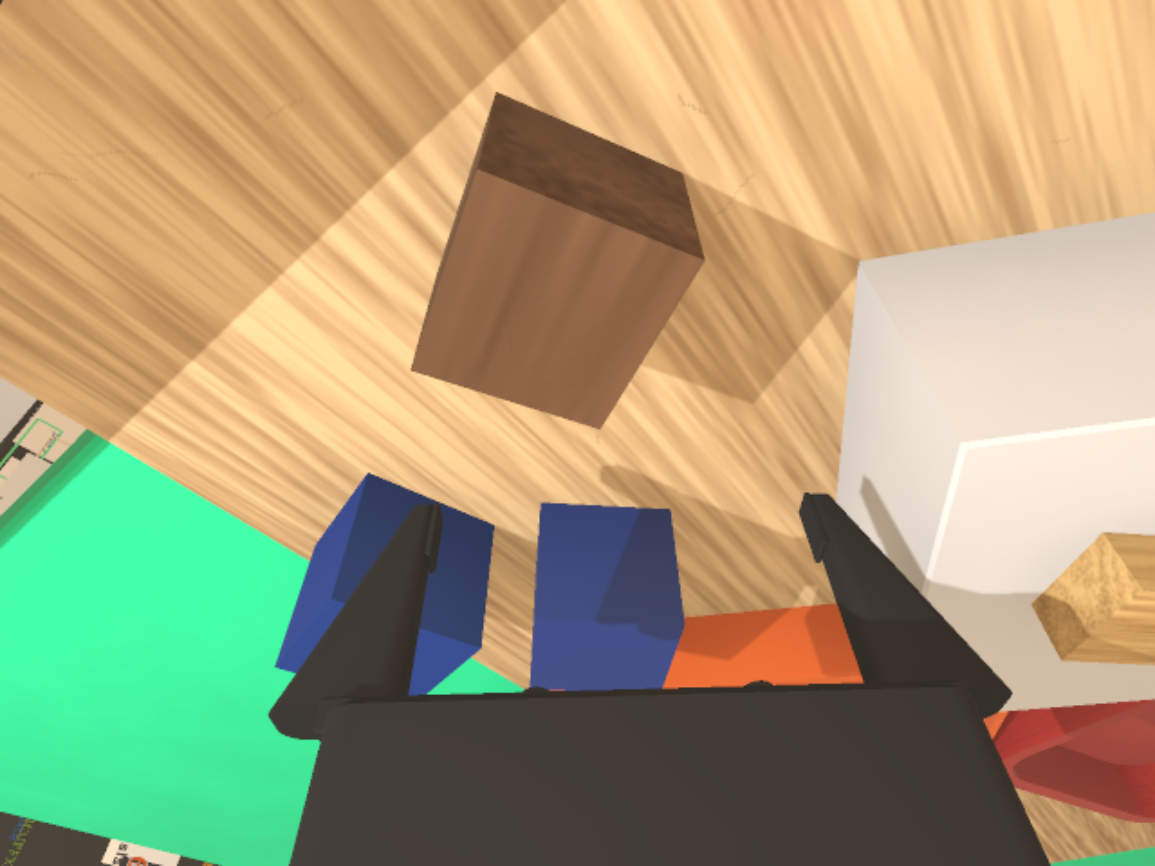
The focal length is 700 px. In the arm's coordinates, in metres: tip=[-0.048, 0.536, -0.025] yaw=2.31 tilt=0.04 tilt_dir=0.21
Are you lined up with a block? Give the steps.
Block: pixel (605, 598)
Where the gripper would land: (615, 400)
Gap right in the picture ≈ -0.004 m
Gap up in the picture ≈ -0.043 m
Picture right, in the arm's axes = (cos(yaw), sin(yaw)) = (cos(2.31), sin(2.31)) = (-0.674, 0.739)
Picture up, in the arm's axes = (-sin(yaw), cos(yaw)) = (-0.739, -0.674)
Move = gap right * picture right + gap up * picture up = -0.004 * (-0.674, 0.739) + (-0.043) * (-0.739, -0.674) = (0.034, 0.026) m
Target = tip + move = (-0.048, 0.536) + (0.034, 0.026) = (-0.014, 0.562) m
Length of the move = sqrt(0.034^2 + 0.026^2) = 0.043 m
Lined up (within 0.02 m)? 0.043 >= 0.02, so no
